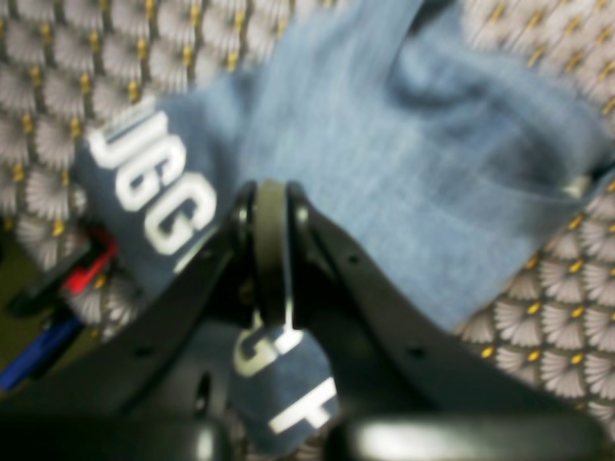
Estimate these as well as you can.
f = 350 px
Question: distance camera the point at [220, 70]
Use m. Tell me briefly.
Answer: The z-distance from the camera to the point at [220, 70] is 0.212 m.

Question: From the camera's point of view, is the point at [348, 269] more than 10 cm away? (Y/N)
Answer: N

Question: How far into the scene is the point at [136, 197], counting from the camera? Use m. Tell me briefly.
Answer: Seen from the camera, the point at [136, 197] lies at a depth of 0.172 m.

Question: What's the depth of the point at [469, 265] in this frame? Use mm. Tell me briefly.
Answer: The point at [469, 265] is at a depth of 211 mm.

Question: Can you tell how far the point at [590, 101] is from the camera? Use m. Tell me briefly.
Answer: The distance from the camera to the point at [590, 101] is 0.240 m.

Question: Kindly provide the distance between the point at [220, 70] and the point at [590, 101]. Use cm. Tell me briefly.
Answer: The straight-line distance between the point at [220, 70] and the point at [590, 101] is 24.0 cm.

